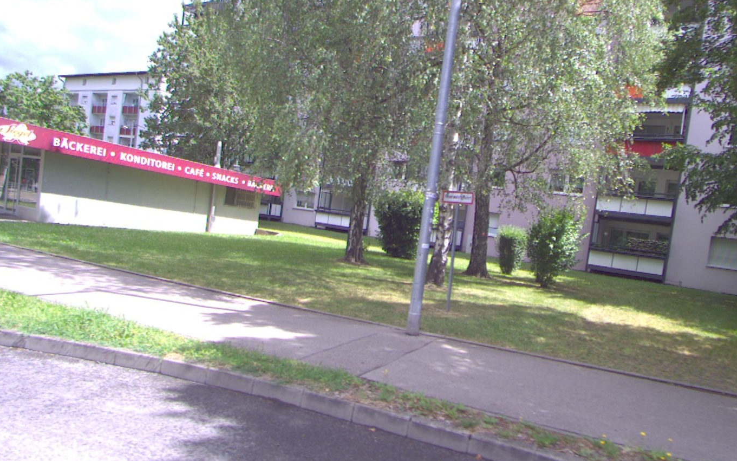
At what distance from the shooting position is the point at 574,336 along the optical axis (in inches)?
339

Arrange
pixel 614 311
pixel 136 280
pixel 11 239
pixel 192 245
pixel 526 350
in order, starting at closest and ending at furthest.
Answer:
pixel 526 350 < pixel 136 280 < pixel 614 311 < pixel 11 239 < pixel 192 245

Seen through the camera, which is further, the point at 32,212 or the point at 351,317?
the point at 32,212

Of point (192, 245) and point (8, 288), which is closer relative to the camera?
point (8, 288)

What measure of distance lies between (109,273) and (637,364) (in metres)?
9.03

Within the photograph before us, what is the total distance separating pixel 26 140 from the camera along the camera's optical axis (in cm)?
1967

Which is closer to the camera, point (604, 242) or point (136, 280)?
point (136, 280)

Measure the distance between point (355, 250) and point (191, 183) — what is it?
41.2 ft

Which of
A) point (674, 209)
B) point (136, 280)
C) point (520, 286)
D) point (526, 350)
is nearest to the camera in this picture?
point (526, 350)

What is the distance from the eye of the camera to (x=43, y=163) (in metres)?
21.0

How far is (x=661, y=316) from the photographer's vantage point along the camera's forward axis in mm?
12622

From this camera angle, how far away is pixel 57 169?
21.3 metres

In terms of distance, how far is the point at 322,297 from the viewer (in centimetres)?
968

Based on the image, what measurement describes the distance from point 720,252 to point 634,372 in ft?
74.1

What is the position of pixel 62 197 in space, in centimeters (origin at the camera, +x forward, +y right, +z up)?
(2159, -1178, 120)

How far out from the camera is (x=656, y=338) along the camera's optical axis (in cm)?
923

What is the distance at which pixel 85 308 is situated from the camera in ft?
20.7

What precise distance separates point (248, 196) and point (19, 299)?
2276 cm

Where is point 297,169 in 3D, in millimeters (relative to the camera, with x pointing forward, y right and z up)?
(8520, -1109, 912)

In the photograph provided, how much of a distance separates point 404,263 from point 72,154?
514 inches

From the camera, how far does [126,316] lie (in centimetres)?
667

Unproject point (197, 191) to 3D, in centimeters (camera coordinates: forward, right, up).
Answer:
(2654, -819, 177)

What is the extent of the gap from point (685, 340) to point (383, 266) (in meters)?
9.75
